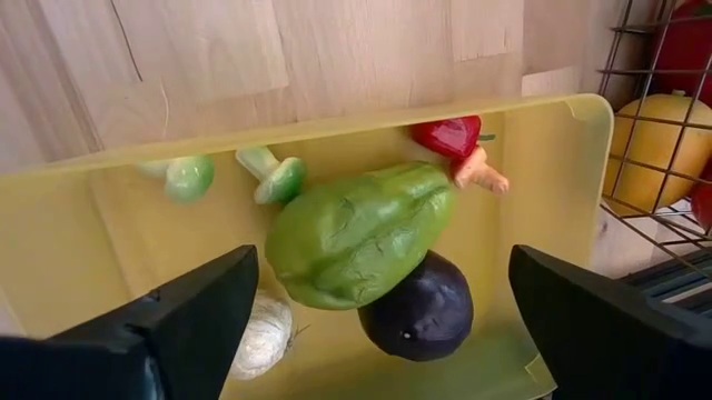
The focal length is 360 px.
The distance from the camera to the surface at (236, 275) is 8.8cm.
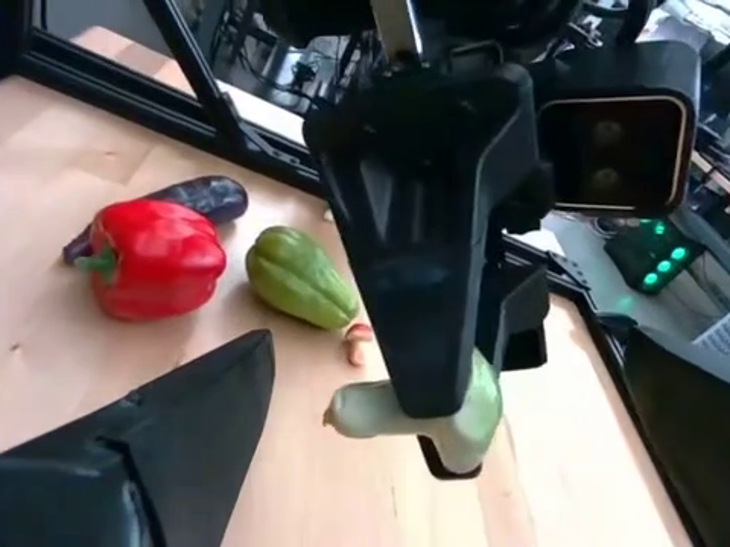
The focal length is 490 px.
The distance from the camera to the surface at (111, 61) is 57.7cm.
